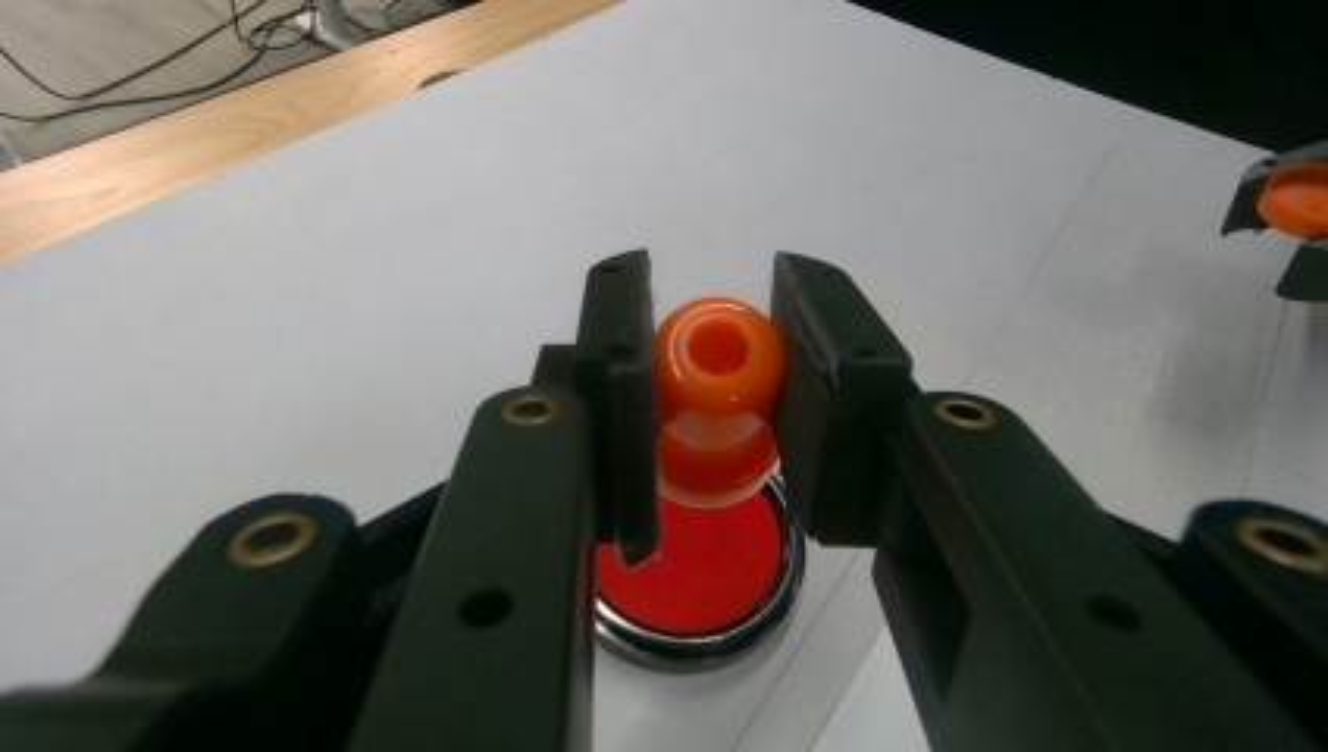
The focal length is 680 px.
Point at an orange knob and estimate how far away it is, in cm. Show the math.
Location: (715, 343)
Edges: (718, 299), (718, 502)
Size in pixels = 502 - 299 = 203 px
Real size ≈ 3.0 cm
Distance = focal length × real size / size in pixels = 680 × 3.0 / 203 = 10.0 cm
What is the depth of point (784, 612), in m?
0.175
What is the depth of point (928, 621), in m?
0.069
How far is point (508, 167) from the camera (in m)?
0.308
